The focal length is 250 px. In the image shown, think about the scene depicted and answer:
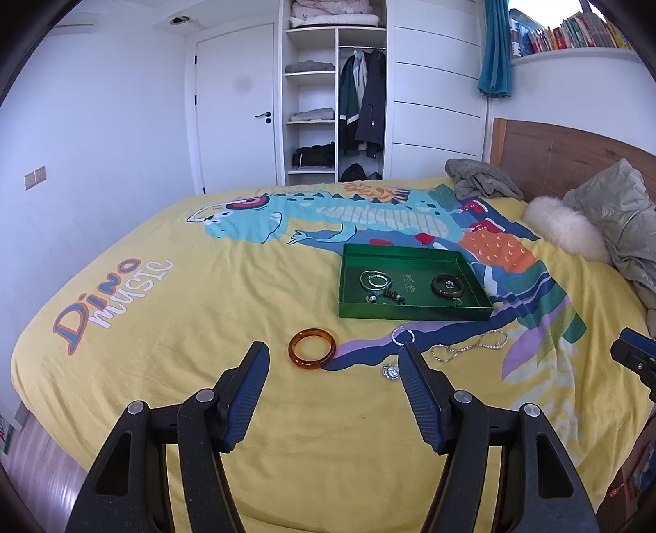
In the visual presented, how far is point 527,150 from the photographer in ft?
2.894

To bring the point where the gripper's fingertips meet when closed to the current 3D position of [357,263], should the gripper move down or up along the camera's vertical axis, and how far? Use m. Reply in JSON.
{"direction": "up", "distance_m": 0.072}

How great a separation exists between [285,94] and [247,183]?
3.498 feet

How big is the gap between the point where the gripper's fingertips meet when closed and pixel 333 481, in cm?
21.8

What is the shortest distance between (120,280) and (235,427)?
28.88 inches

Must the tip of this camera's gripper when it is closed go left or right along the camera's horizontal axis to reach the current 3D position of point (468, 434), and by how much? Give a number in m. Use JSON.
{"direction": "right", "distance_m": 0.039}

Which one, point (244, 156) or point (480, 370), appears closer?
point (480, 370)

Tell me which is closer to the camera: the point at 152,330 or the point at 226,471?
the point at 226,471

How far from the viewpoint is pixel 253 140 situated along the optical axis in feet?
6.617

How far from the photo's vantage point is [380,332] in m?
0.414

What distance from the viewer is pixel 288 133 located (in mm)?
1607

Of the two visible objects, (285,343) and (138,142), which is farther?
(138,142)

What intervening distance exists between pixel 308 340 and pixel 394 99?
5.323ft

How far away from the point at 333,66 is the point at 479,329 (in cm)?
180.4

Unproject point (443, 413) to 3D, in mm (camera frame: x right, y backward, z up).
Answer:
(36, -68, -44)

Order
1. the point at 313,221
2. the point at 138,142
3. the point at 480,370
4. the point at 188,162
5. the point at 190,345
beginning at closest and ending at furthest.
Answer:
the point at 480,370 < the point at 190,345 < the point at 313,221 < the point at 138,142 < the point at 188,162

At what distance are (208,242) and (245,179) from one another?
184.4 centimetres

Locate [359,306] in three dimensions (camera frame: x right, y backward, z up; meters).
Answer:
(0.045, -0.428, -0.047)

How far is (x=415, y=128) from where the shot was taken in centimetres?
140.8

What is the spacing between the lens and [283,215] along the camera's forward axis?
85.0 centimetres

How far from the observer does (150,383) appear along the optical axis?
0.290 meters

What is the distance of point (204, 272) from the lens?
55.6cm

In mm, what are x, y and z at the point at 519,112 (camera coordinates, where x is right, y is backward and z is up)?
(1075, -912, 964)

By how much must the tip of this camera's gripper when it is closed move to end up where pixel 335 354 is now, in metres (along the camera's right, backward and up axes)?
(0.004, -0.253, -0.082)

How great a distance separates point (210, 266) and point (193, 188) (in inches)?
89.08

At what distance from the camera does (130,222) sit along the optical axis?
1453 millimetres

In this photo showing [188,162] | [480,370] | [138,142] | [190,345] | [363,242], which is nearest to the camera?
[480,370]
